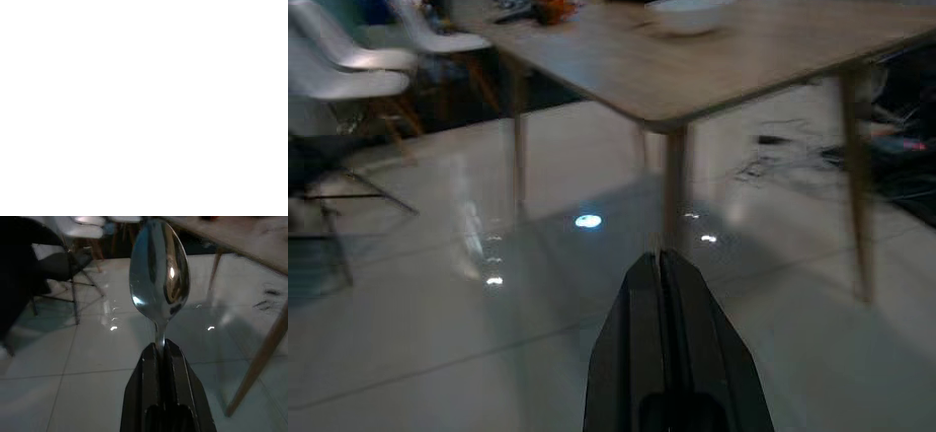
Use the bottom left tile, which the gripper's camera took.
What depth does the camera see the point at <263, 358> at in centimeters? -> about 66.6 cm
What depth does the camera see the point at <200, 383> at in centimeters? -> about 7.4 cm
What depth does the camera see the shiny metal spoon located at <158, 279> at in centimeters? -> about 10.7 cm
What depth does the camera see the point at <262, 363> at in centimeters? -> about 67.5 cm
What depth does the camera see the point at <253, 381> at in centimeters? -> about 71.5 cm
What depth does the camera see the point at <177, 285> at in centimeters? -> about 10.7 cm
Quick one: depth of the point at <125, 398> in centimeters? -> about 7.3 cm
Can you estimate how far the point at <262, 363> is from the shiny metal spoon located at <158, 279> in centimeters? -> about 71.9 cm
